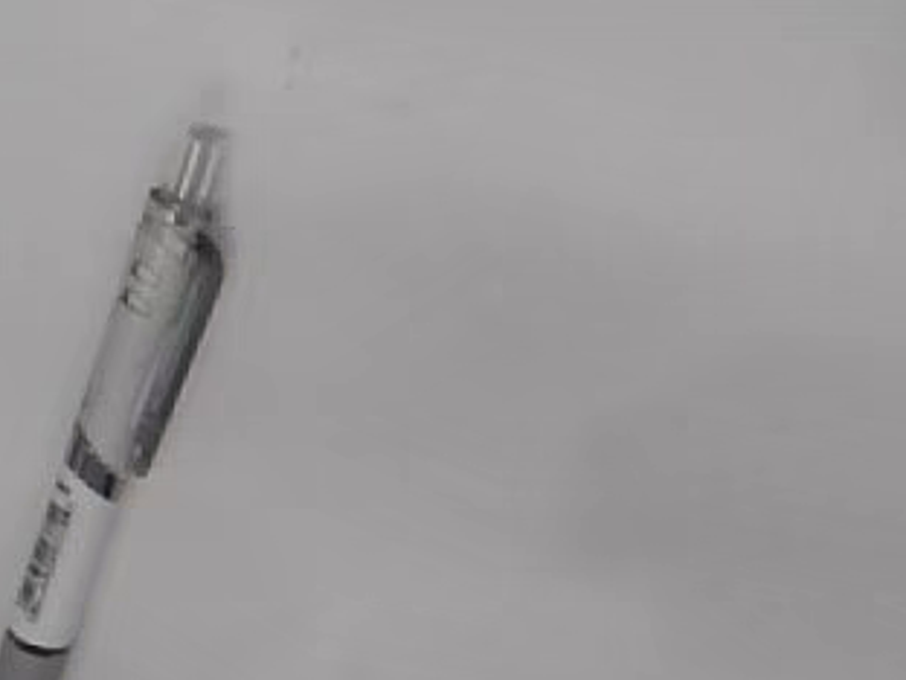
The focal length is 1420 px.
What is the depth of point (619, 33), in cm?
22.5
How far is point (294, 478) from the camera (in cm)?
25.3
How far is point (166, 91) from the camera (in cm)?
23.3
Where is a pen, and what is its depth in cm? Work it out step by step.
Location: (178, 265)
Opposite edges: (70, 440), (150, 466)
Span in pixels = √((150 − 70)² + (466 − 440)²) = 84 px
Actual span ≈ 1.5 cm
Distance from the camera = focal length × actual span ÷ span in pixels = 1420 × 1.5 ÷ 84 = 25.4 cm
